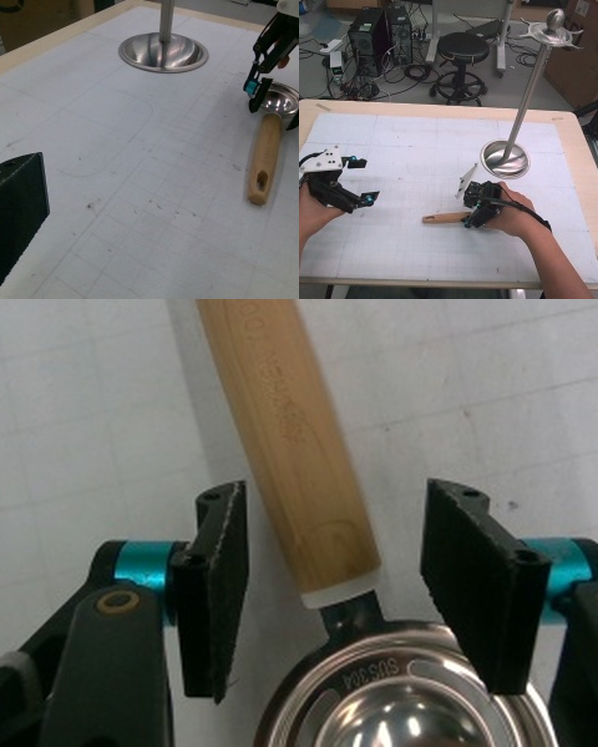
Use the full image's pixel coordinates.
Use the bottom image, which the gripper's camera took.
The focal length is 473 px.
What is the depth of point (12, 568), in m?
0.124
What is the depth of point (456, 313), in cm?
12.8
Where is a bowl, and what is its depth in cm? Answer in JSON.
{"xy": [393, 717], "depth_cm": 9.9}
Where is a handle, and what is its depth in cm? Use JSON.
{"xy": [285, 404], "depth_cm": 10.7}
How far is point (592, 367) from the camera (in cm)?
12.8
